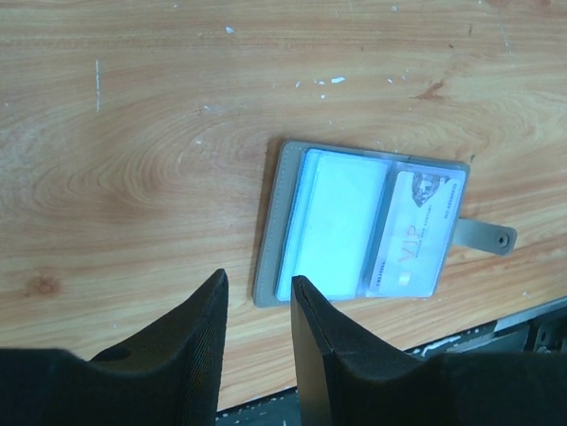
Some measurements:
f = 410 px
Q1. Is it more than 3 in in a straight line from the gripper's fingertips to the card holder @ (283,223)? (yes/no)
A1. yes

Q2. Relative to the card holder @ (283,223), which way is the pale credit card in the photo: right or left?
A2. right

